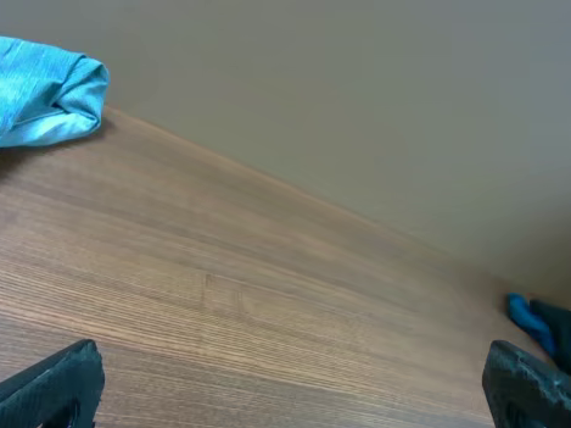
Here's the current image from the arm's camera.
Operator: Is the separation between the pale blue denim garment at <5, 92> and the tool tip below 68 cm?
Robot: Yes
